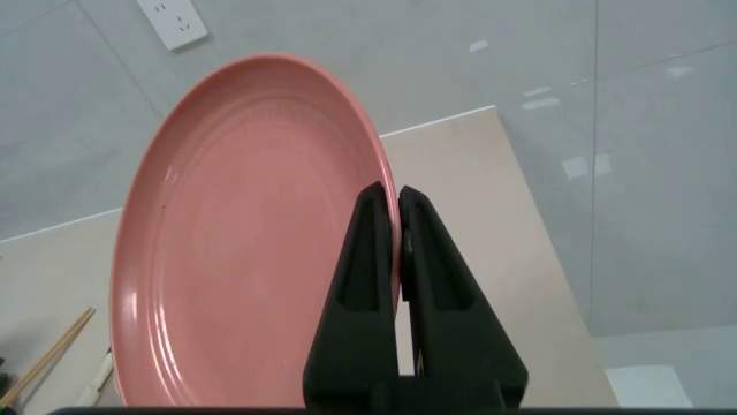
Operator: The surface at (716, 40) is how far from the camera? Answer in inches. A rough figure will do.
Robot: 22 inches
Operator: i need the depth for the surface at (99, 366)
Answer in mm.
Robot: 500 millimetres
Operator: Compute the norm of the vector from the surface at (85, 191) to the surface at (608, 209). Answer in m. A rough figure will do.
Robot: 1.19 metres
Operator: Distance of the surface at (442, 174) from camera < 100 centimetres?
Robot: yep
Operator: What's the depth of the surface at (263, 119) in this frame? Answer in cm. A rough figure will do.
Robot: 17 centimetres
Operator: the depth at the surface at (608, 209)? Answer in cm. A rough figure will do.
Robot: 78 centimetres
